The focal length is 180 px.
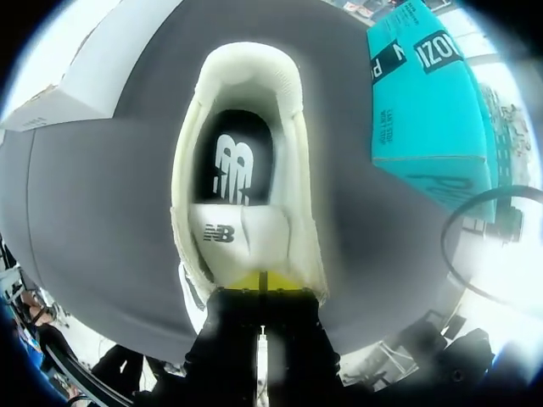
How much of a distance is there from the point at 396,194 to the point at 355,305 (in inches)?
7.44

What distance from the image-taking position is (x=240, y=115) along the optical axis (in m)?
0.13

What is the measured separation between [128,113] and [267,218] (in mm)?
191

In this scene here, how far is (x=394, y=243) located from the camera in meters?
0.23

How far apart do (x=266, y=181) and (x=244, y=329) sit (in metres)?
0.11

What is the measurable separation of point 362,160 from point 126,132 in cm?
28.0

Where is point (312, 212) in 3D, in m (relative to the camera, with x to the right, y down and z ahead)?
(0.051, 0.009, 0.192)

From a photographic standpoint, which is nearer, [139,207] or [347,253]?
[139,207]

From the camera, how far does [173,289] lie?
172mm

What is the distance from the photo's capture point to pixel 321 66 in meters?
0.17

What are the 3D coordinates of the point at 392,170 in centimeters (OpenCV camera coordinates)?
(16.8, -4.6, 19.3)

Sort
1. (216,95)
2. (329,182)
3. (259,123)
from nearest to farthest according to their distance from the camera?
(216,95) < (259,123) < (329,182)

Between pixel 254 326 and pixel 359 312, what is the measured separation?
27.9 centimetres

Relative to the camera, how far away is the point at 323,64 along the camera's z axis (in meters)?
0.17

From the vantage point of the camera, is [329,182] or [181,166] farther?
[329,182]

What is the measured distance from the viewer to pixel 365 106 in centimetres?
19.0

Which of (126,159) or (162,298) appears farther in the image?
(162,298)

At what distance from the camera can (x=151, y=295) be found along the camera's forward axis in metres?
0.17

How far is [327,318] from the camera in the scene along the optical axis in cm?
22.4

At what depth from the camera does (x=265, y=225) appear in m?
0.10

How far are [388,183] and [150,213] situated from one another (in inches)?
11.84

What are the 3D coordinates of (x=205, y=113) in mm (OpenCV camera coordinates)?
(-32, -49, 84)

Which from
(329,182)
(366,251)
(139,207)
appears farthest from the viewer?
(366,251)
